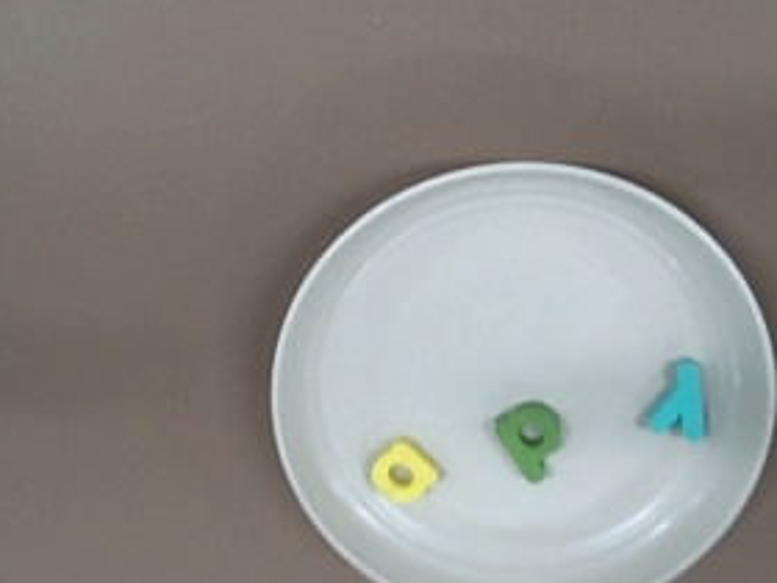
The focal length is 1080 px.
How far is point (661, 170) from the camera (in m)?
0.409
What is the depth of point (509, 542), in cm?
47.0
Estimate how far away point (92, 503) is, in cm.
48.6
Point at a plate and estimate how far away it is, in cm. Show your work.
Location: (503, 287)
Edges: (273, 392), (775, 392)
Size in the image = 775 - 273 = 502 px
Real size ≈ 19.6 cm
Distance = focal length × real size / size in the image = 1080 × 19.6 / 502 = 42.2 cm
